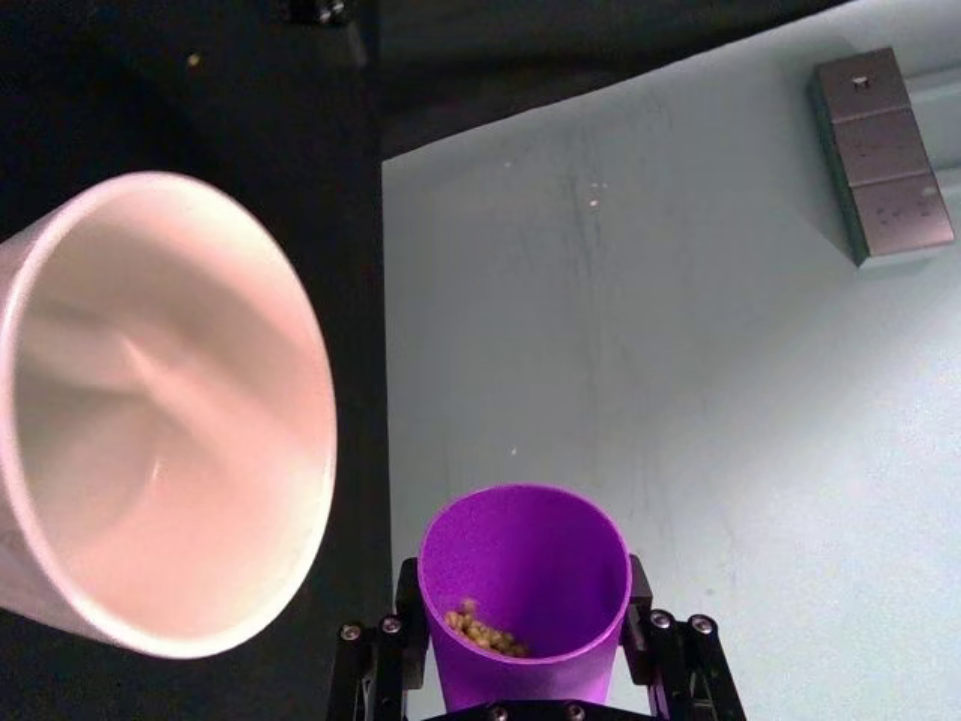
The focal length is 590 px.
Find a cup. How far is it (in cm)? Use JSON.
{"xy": [168, 421], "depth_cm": 23.0}
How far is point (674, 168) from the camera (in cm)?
77.8
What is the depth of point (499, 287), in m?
0.80
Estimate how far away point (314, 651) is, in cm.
33.9
